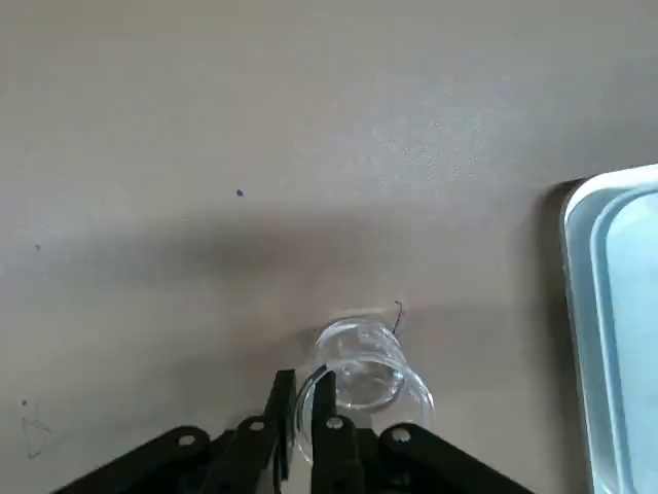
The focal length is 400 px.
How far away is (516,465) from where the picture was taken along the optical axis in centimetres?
20.1

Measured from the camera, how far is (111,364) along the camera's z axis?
0.653 feet

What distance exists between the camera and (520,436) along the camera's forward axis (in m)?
0.20

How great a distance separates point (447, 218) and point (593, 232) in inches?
2.31

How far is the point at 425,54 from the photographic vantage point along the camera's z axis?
0.18 m

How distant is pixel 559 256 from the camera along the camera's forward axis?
0.621 ft

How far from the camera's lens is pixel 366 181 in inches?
7.37

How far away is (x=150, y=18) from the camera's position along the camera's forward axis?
0.591 feet

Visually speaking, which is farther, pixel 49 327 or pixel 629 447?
pixel 49 327

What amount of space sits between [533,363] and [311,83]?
17.2 centimetres

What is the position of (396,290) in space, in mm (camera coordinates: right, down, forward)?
(32, 20, 193)

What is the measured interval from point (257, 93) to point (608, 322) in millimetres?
179

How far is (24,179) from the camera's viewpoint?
0.621 ft

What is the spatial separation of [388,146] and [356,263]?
57 millimetres

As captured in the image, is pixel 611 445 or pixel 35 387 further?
pixel 35 387

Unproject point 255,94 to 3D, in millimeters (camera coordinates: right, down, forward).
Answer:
(-35, -71, 183)
